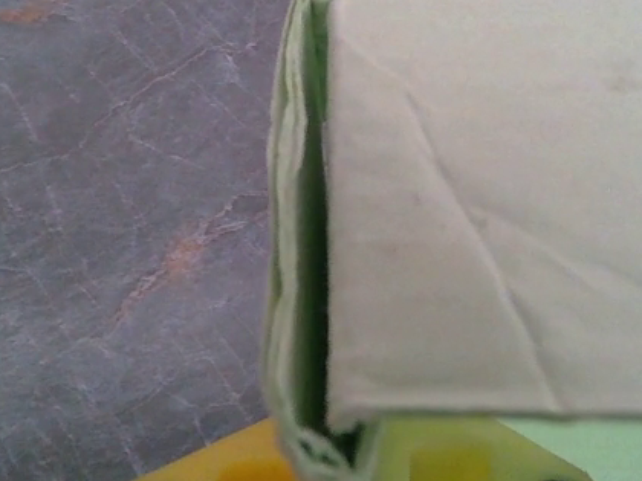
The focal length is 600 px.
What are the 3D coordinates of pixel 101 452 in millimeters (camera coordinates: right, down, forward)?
(-62, 60, 178)

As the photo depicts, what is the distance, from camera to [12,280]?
18.0 centimetres

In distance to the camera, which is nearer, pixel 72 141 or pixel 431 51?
pixel 431 51

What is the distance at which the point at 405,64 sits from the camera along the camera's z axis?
6.1 cm

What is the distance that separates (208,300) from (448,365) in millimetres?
162

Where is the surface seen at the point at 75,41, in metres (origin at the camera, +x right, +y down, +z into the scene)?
(-0.086, -0.070, 0.210)

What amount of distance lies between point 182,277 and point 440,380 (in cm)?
16.3

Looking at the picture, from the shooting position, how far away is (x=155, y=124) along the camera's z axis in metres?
0.215

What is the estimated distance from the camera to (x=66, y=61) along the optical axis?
0.206 meters

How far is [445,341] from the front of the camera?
0.052 metres

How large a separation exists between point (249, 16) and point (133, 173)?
0.294 ft

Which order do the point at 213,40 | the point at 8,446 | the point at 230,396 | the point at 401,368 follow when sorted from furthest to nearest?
the point at 213,40 → the point at 230,396 → the point at 8,446 → the point at 401,368

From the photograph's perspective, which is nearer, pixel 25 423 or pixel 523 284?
pixel 523 284

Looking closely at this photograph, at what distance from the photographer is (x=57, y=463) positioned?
6.79 inches

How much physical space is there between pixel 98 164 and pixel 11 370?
0.069 m

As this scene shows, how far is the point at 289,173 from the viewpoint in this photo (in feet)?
0.203

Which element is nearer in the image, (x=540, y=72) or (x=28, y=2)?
(x=540, y=72)

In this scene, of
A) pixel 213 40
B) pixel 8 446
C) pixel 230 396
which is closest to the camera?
pixel 8 446

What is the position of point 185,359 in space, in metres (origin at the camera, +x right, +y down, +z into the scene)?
(-0.043, 0.038, 0.196)

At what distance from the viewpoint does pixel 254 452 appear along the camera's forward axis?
2.94 inches

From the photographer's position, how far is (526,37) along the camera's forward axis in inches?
2.42

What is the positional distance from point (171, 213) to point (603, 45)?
0.168 metres
